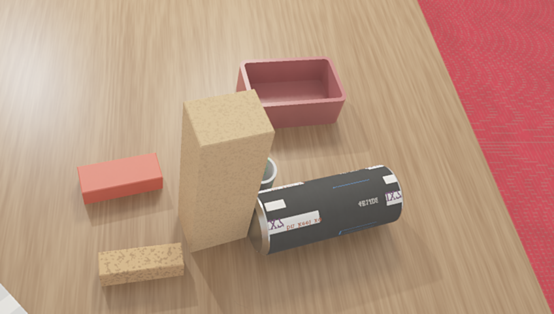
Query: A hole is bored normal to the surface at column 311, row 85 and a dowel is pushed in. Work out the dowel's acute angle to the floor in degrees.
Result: 90
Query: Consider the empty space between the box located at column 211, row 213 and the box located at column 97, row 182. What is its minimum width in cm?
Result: 2.9
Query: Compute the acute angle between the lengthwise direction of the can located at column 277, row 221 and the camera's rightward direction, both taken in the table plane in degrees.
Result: 20
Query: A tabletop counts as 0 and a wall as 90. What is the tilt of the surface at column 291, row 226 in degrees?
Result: 42
